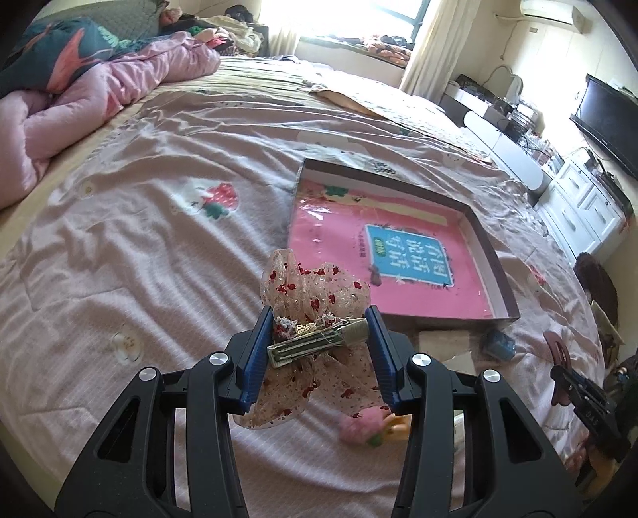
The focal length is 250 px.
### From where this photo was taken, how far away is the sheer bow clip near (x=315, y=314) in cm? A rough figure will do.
approximately 11 cm

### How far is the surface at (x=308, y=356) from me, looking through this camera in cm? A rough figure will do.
approximately 10 cm

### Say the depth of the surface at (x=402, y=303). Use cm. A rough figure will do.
approximately 25 cm

